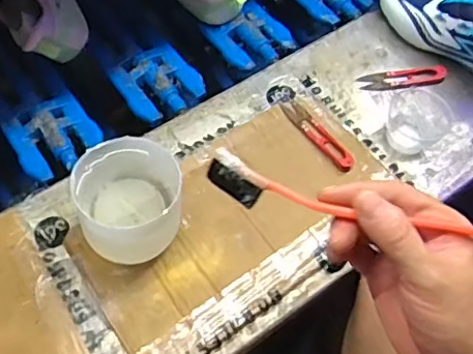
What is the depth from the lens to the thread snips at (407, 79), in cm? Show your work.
Opposite edges: (357, 82), (447, 71)
Physical size parallel to the image plane ≈ 10.6 cm
Size in the image = sqrt((447 - 357)^2 + (82 - 71)^2) = 91 px
Focal length ≈ 580 px
Distance = focal length * physical size / size in the image = 580 * 10.6 / 91 = 67.6 cm
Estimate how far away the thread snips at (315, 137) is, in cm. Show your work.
Opposite edges: (285, 101), (352, 168)
Physical size parallel to the image plane ≈ 10.1 cm
Size in the image = sqrt((352 - 285)^2 + (168 - 101)^2) = 95 px
Distance = focal length * physical size / size in the image = 580 * 10.1 / 95 = 61.7 cm
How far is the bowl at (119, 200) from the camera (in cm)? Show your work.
Opposite edges: (125, 136), (125, 265)
Physical size parallel to the image plane ≈ 11.8 cm
Size in the image = 265 - 136 = 129 px
Distance = focal length * physical size / size in the image = 580 * 11.8 / 129 = 53.1 cm
